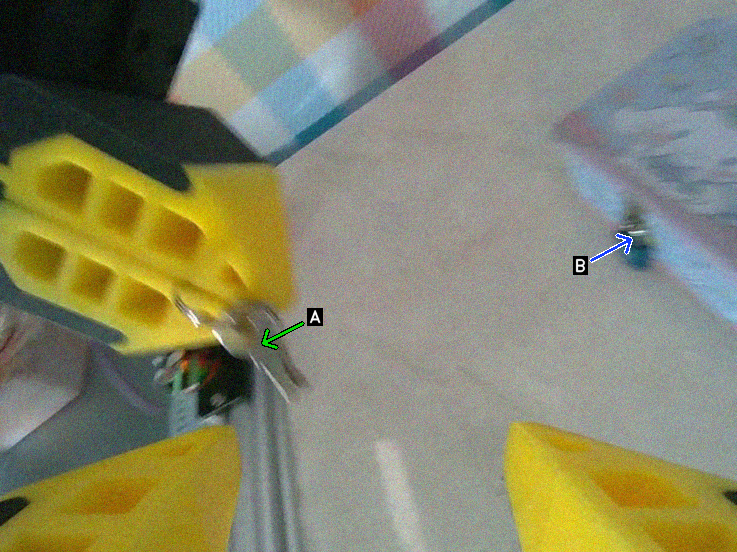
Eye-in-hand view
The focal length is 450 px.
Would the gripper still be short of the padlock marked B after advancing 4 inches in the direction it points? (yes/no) yes
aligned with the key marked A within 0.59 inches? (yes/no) no
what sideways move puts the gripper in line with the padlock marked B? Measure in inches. right: 7 inches
